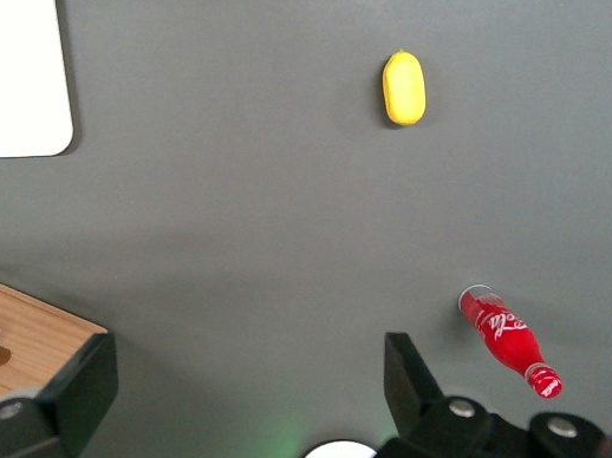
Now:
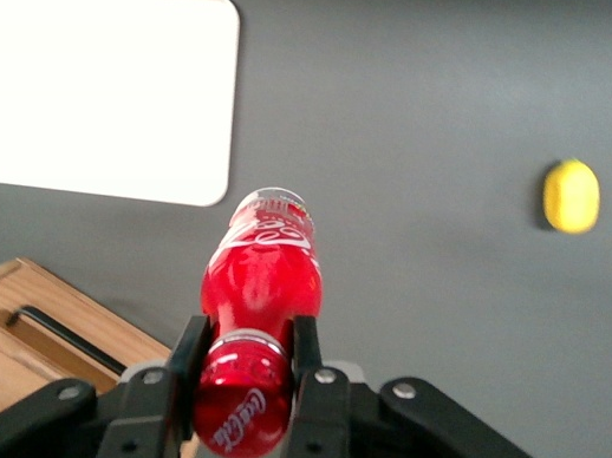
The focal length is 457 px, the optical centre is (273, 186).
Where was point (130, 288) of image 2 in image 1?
[3, 252]
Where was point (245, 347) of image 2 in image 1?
moved
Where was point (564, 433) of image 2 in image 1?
[447, 324]
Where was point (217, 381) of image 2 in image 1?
moved
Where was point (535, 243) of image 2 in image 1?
[385, 142]
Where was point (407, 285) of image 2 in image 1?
[269, 203]
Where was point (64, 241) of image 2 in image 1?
out of view
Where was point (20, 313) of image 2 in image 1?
out of view
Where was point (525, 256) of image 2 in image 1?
[377, 157]
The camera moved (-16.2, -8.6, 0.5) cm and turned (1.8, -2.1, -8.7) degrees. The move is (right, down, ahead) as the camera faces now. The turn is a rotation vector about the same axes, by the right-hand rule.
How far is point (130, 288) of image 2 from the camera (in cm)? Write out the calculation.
Match in image 1: (3, 252)
Lens distortion: small
Without the rotation = (3, 252) rotated by (-1.8, 2.1, 8.7) degrees = (16, 225)
Disparity in x = 16 - 130 = -114 px
Pixels from centre = 16 - 273 = -257 px
Depth = (focal length * move right - pixels from centre * move ahead) / disparity = (457 * (-16.2) - (-257) * 0.5) / (-114) = (-7403.4 - (-128.5)) / (-114) = -7274.9 / (-114) = 63.8 cm
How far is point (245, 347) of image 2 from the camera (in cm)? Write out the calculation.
Match in image 1: it moved, so can't triangulate
Estimated depth ~ 12.1 cm
